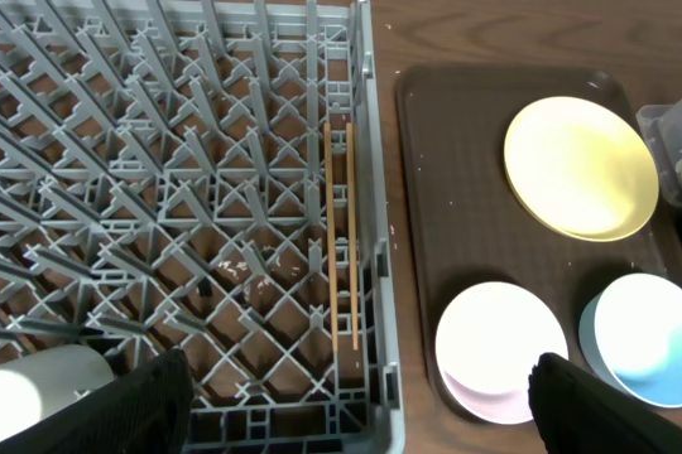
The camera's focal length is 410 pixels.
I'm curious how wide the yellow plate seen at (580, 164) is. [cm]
18.5 cm

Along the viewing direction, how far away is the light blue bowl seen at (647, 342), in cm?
41.7 cm

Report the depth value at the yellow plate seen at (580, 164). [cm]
48.5 cm

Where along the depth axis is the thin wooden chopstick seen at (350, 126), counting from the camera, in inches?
17.9 in

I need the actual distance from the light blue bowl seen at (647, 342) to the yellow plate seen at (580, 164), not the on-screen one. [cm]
20.7 cm

